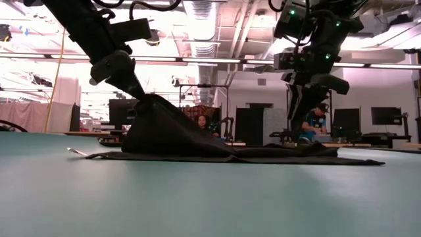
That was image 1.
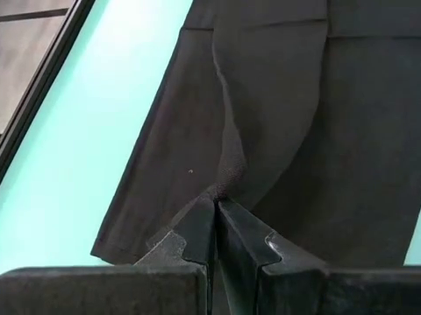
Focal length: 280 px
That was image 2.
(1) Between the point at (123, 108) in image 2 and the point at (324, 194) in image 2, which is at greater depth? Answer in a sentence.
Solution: The point at (123, 108) in image 2 is the more distant one.
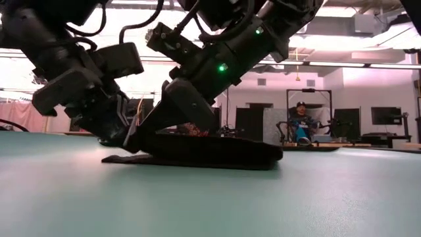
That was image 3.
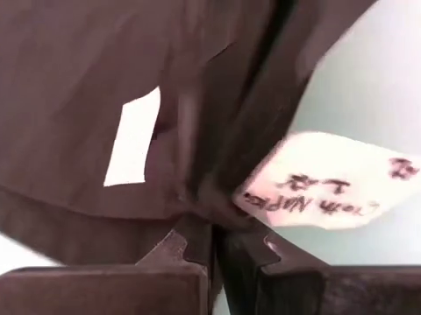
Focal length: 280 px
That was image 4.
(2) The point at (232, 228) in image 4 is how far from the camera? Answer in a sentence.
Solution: The depth is 0.080m.
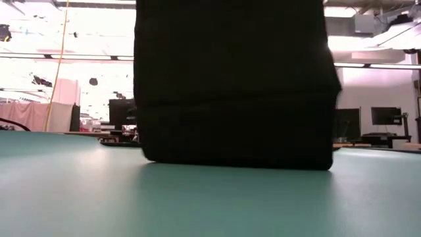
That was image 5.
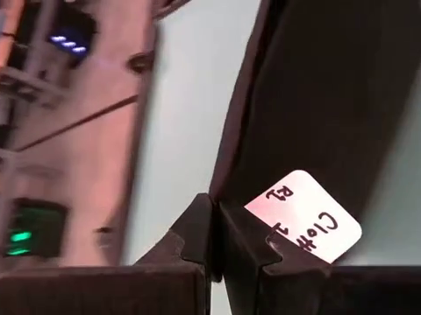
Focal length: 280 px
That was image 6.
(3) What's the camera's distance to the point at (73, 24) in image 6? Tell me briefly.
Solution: About 3.098m from the camera.
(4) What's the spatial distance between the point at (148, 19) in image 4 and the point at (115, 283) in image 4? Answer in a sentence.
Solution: They're about 0.165m apart.
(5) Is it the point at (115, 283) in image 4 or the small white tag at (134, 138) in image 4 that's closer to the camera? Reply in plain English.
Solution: The point at (115, 283) in image 4, by the look of it.
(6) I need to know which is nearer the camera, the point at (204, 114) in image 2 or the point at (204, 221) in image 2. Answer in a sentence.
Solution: The closer one is the point at (204, 221) in image 2.
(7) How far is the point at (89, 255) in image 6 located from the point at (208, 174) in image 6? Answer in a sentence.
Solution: They're about 2.121m apart.
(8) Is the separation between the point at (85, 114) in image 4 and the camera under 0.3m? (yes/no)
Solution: Yes.
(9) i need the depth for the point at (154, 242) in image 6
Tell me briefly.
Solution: About 0.530m from the camera.
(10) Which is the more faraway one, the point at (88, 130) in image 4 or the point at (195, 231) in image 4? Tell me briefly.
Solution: Probably the point at (88, 130) in image 4.
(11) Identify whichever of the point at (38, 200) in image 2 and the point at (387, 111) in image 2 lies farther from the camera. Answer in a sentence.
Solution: That's the point at (38, 200) in image 2.
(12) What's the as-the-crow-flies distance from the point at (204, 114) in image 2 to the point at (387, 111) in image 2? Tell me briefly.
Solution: Roughly 0.132m in a straight line.
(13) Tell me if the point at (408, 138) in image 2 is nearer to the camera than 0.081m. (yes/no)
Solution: No.
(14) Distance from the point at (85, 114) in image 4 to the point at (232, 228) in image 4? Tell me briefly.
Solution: Around 0.111m, point to point.
